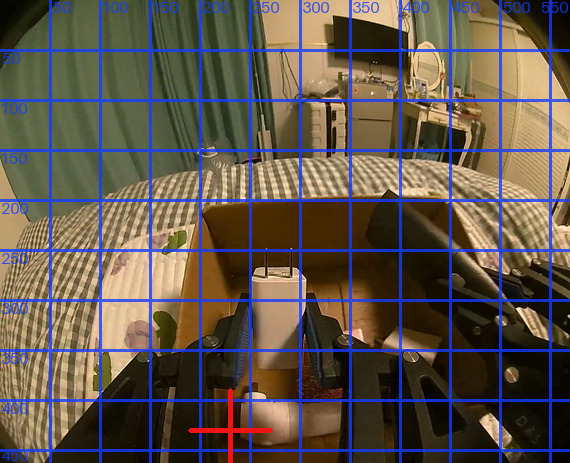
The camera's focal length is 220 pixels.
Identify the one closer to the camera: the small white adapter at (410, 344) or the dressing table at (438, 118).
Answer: the small white adapter
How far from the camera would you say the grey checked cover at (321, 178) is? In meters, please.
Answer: 0.36 metres
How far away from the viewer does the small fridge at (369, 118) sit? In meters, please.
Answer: 1.38 metres
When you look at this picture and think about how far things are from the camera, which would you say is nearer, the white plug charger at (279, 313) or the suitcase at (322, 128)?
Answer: the white plug charger
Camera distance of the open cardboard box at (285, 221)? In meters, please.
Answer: 0.18 metres
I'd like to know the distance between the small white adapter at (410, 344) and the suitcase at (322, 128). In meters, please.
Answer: 1.59 metres
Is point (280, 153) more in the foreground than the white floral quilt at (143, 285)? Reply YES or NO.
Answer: NO
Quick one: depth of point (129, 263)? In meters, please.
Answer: 0.25 metres
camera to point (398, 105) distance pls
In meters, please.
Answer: 1.48 metres
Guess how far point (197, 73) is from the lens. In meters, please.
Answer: 1.41 metres
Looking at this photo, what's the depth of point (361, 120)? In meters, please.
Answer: 1.40 metres
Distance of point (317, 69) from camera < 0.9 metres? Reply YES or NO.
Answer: NO
